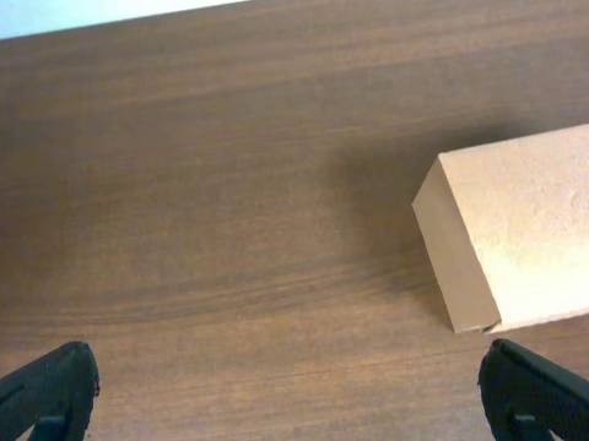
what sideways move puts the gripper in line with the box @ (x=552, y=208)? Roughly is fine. 19 centimeters to the right.
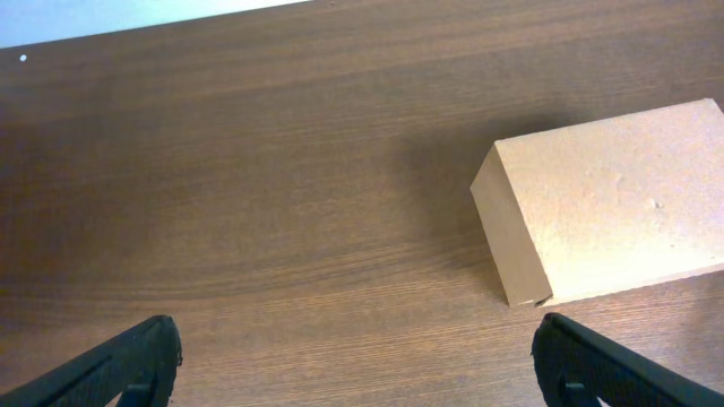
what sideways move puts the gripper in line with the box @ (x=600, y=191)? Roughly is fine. 19 centimeters to the right.
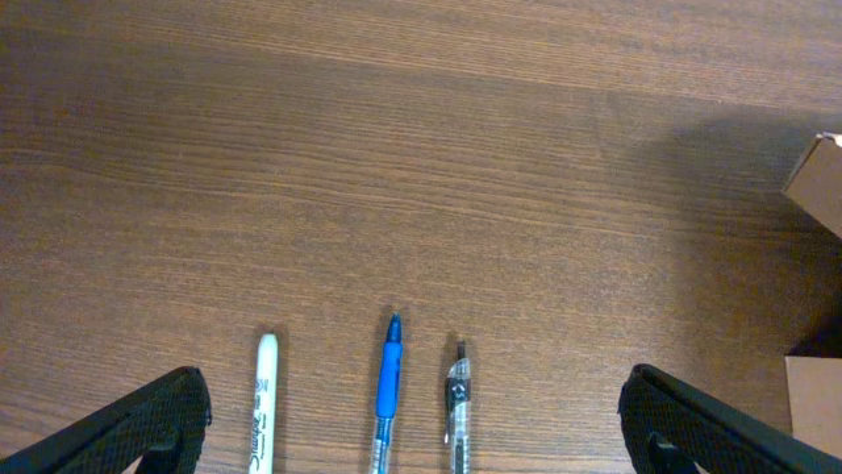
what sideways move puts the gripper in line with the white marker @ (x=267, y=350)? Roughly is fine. 9 centimeters to the left.
